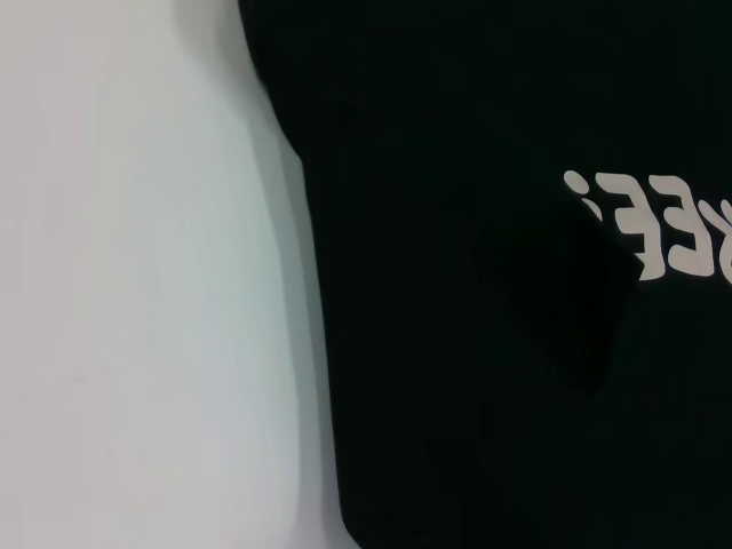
> The spot at pixel (349, 508) is how far from the camera? [centimeters]
Approximately 21.0 cm
> Where in the image can you see the lettering? If it isn't there, say 'missing'.
(653, 224)
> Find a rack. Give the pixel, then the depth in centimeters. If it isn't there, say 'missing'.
missing
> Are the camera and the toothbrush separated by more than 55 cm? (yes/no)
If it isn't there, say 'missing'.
missing
